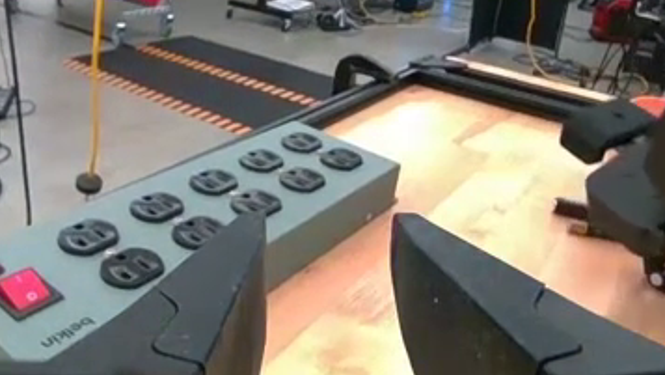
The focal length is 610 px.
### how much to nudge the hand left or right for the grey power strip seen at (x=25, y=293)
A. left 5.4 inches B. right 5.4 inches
A. left 5.4 inches

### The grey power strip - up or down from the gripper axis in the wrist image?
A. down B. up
A. down

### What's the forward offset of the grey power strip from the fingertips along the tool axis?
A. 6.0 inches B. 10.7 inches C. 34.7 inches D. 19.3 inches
A. 6.0 inches

